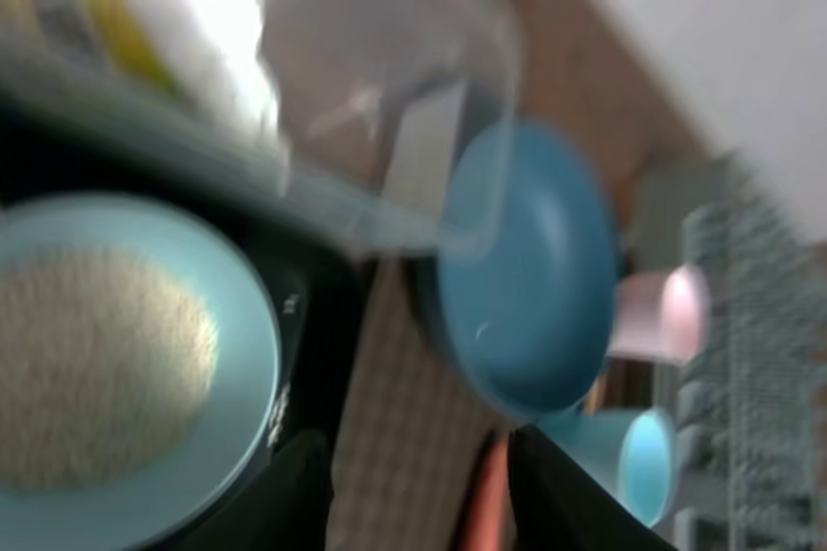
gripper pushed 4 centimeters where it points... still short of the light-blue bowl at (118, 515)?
Yes.
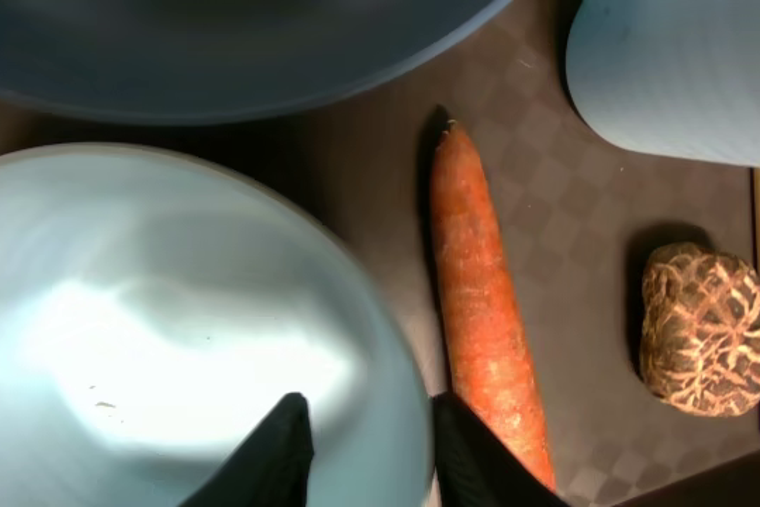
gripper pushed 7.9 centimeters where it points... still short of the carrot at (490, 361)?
No.
